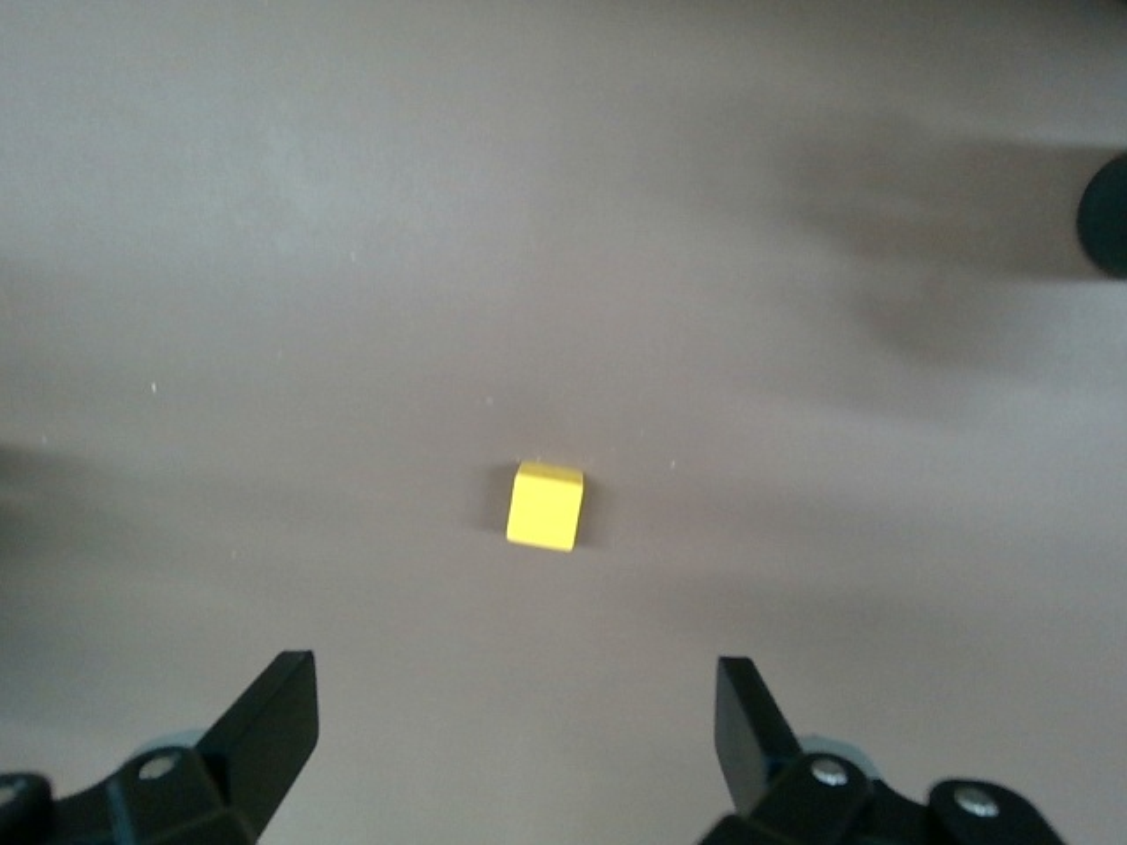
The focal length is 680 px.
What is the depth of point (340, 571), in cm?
55.2
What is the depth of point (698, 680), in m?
0.562
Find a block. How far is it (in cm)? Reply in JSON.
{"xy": [546, 492], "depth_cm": 48.9}
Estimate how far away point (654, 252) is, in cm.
50.8
